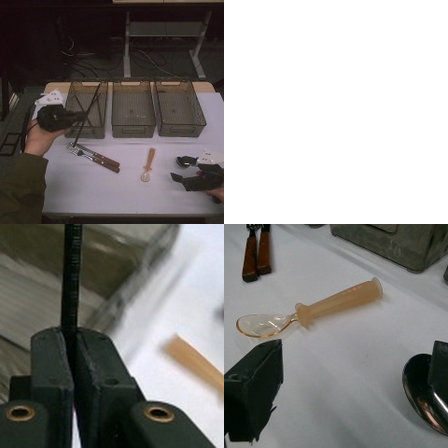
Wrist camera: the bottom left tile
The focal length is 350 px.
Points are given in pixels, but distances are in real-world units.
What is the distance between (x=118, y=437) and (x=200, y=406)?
0.27m

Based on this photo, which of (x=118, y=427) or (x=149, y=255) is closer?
(x=118, y=427)

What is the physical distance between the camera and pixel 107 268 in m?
0.38

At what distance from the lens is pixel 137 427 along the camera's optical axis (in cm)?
6.9

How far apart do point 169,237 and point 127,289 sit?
13.4 centimetres

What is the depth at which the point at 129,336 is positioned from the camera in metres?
0.38

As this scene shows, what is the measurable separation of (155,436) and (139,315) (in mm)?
337

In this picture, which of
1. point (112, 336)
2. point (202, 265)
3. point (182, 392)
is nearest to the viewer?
point (182, 392)

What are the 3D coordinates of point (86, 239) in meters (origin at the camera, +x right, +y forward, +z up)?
(-0.028, 0.370, 0.102)

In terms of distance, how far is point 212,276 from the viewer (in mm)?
477

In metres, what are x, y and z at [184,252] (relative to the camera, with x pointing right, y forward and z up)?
(0.095, 0.506, 0.114)

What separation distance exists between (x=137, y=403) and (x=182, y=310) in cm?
35.4

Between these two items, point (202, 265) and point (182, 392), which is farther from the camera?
point (202, 265)

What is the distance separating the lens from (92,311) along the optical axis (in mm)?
388

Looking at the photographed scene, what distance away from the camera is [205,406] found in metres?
0.33

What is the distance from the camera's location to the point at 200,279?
0.47 meters

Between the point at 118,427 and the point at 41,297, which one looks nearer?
the point at 118,427

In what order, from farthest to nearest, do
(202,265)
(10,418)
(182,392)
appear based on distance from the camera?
(202,265)
(182,392)
(10,418)

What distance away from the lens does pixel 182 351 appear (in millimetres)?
356

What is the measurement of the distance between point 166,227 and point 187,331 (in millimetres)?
116

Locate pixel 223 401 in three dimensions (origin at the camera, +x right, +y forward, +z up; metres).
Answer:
(0.096, 0.340, -0.059)

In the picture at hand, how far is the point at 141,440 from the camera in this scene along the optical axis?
68 millimetres

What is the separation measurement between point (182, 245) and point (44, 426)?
485 mm
